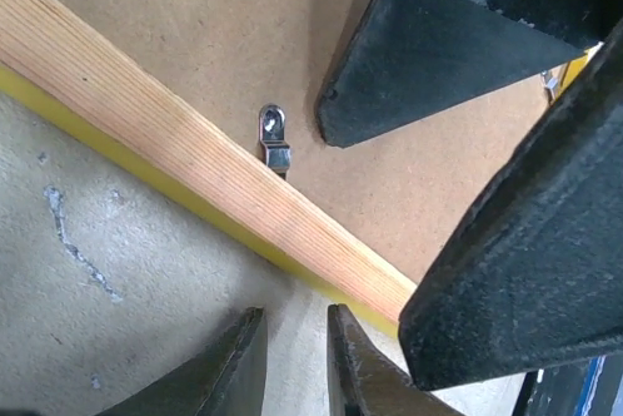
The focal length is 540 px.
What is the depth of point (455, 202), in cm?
19.6
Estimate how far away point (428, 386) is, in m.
0.076
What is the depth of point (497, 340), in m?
0.067
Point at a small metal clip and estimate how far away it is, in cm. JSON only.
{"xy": [272, 115], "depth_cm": 13.7}
